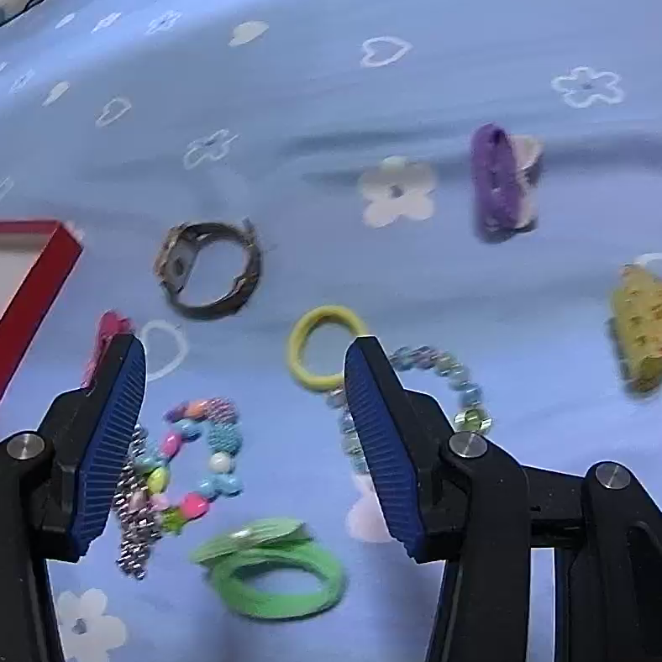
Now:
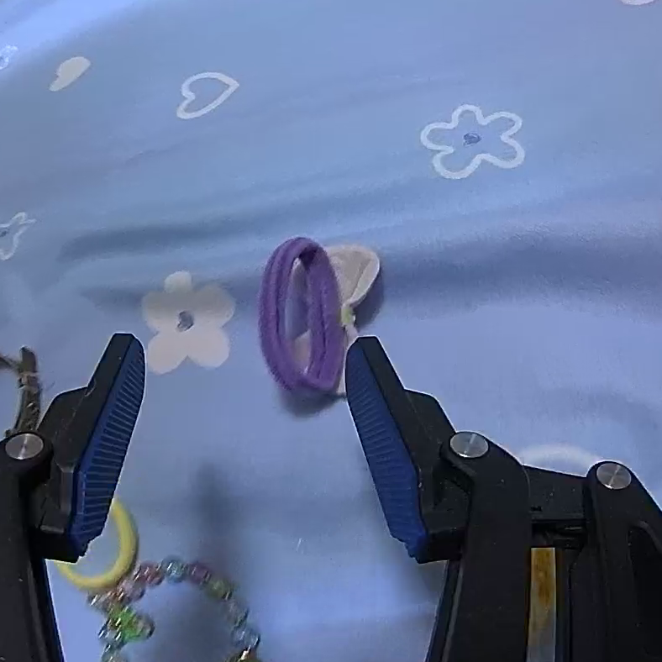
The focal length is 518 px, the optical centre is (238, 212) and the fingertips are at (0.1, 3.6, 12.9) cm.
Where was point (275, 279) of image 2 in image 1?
[476, 152]
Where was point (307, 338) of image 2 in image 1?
[499, 191]
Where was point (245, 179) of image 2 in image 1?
[430, 103]
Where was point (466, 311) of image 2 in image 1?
[596, 178]
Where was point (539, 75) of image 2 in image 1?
[630, 50]
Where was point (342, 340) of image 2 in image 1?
[521, 193]
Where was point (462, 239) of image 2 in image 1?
[596, 134]
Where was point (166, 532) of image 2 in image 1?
[395, 331]
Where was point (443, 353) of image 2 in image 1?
[585, 205]
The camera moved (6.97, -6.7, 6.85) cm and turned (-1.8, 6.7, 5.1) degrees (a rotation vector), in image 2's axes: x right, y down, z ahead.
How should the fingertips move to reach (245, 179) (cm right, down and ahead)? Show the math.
Same point in image 1: (430, 103)
Lens distortion: too large to triangulate
Estimated depth ≈ 22.7 cm
Right of the camera = (x - centre x) · depth / focal length = (245 - 238) · 22.7 / 518 = 0.3 cm
Down from the camera = (y - centre y) · depth / focal length = (179 - 212) · 22.7 / 518 = -1.4 cm
Offset = (right, down, depth) - fingertips = (0.3, -1.4, 22.7) - (0.1, 3.6, 12.9) = (0.2, -5.0, 9.8) cm
Would the fingertips close on that exact spot? no
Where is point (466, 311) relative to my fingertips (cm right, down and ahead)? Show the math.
Same point in image 1: (596, 178)
Lens distortion: too large to triangulate
Estimated depth ≈ 15.0 cm
Right of the camera ≈ 7.2 cm
Down from the camera ≈ 3.1 cm
Offset = (right, down, depth) - fingertips = (7.2, 3.1, 15.0) - (0.1, 3.6, 12.9) = (7.1, -0.5, 2.1) cm
Would the fingertips close on that exact spot? no
